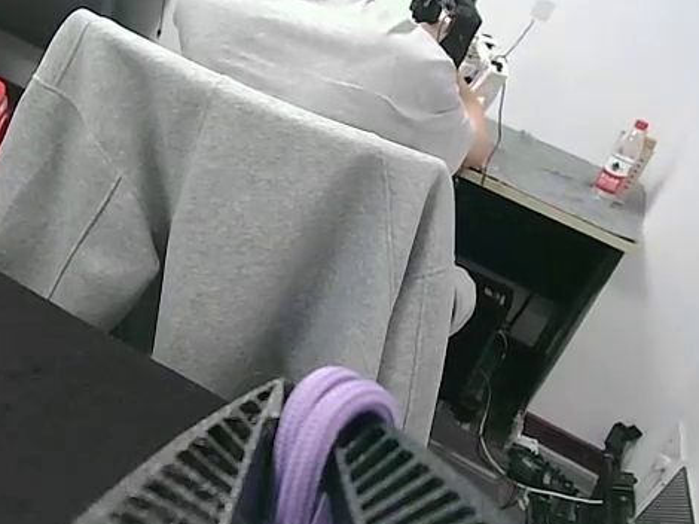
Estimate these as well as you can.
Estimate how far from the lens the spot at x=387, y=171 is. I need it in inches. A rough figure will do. 29 inches
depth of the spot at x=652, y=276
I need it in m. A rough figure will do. 1.86 meters
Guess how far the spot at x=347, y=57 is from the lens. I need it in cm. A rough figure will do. 88 centimeters
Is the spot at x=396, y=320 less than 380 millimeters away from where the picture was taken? Nope
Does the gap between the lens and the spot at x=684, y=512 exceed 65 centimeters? Yep
